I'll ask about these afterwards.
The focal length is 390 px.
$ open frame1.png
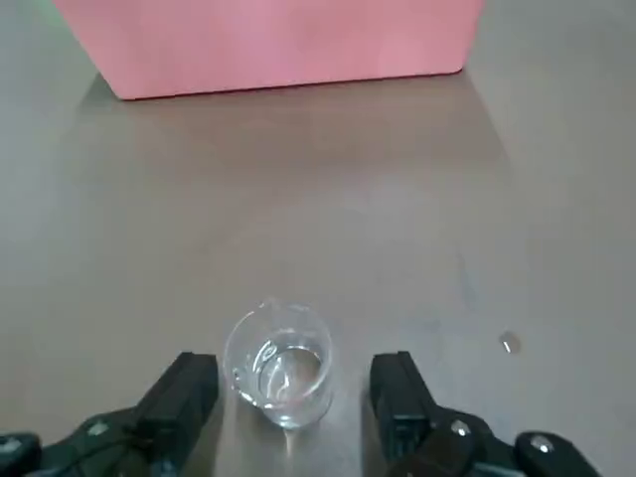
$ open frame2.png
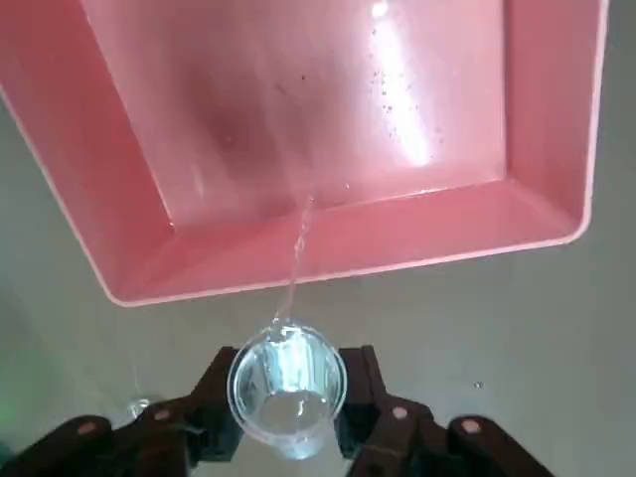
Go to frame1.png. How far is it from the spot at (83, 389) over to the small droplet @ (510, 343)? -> Roughly 20 centimetres.
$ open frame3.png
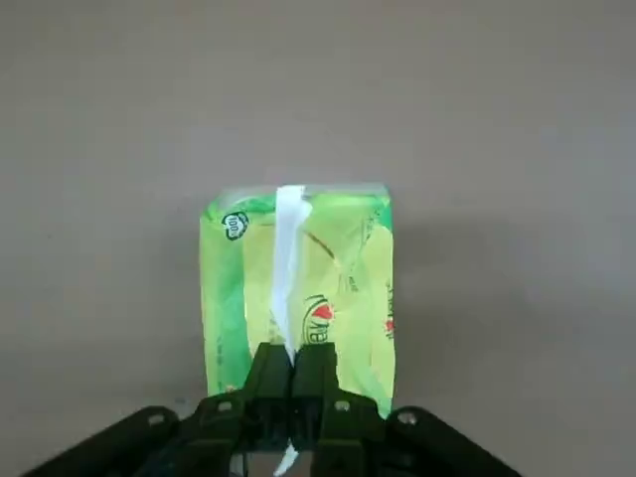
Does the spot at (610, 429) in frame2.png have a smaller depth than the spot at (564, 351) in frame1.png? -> No.
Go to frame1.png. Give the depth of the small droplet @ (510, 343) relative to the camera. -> Roughly 18 centimetres.
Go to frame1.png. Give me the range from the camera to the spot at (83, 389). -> Roughly 18 centimetres.
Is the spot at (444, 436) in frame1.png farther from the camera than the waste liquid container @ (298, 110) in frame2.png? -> No.
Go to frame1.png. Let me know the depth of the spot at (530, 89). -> Roughly 30 centimetres.
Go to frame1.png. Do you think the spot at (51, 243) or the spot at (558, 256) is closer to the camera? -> The spot at (558, 256).
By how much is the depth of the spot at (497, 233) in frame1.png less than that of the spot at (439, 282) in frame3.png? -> 4 centimetres.
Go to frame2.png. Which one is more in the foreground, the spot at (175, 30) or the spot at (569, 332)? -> The spot at (175, 30).
